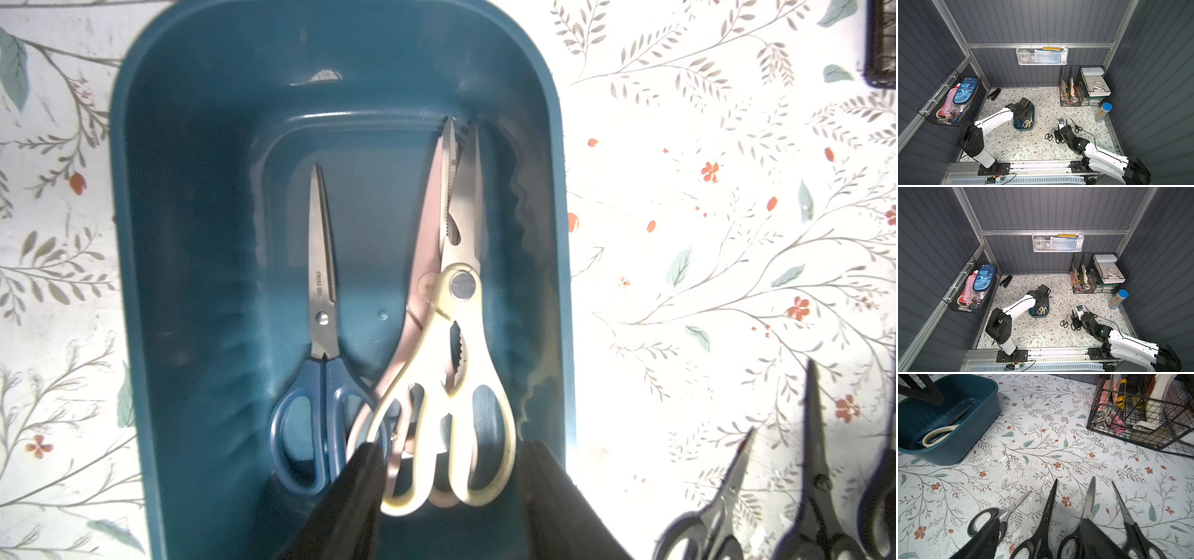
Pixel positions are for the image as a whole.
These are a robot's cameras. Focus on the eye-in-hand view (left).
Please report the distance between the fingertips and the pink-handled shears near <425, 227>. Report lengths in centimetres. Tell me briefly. Roughly 11.3 centimetres.
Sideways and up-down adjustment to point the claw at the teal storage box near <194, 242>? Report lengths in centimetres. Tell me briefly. Shift it 11.0 centimetres to the left and 4.0 centimetres up.
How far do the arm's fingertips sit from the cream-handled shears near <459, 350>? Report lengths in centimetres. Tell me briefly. Distance is 8.1 centimetres.
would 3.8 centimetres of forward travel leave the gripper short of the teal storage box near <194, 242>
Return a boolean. True
